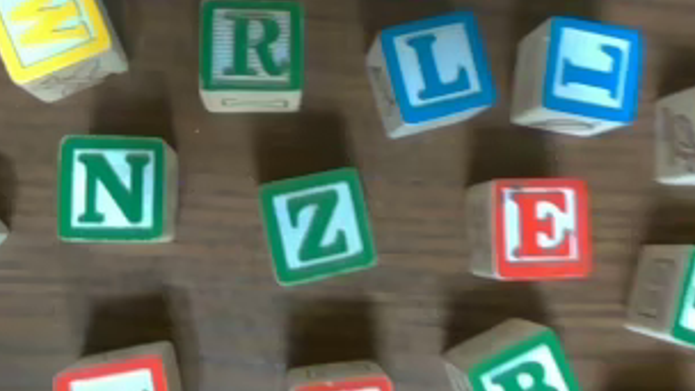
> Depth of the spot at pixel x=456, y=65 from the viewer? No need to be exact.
0.23m
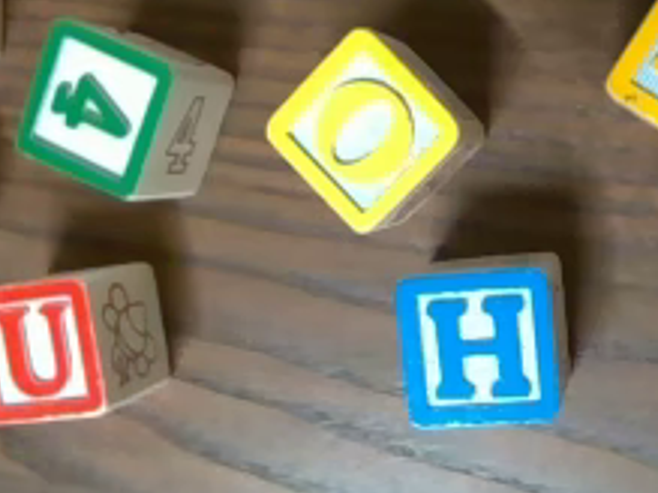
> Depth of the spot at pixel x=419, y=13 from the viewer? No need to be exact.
0.22m
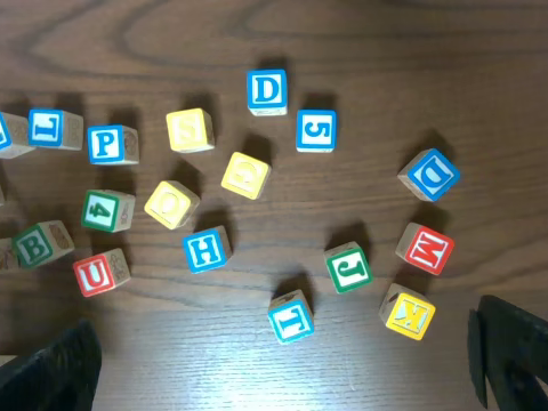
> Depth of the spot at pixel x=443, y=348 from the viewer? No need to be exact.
0.32m
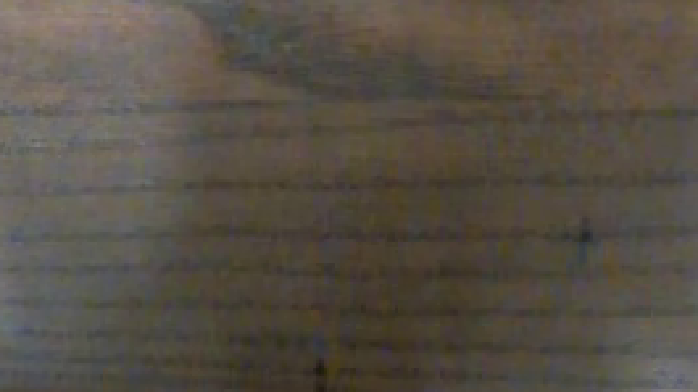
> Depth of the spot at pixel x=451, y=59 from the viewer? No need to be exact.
0.11m
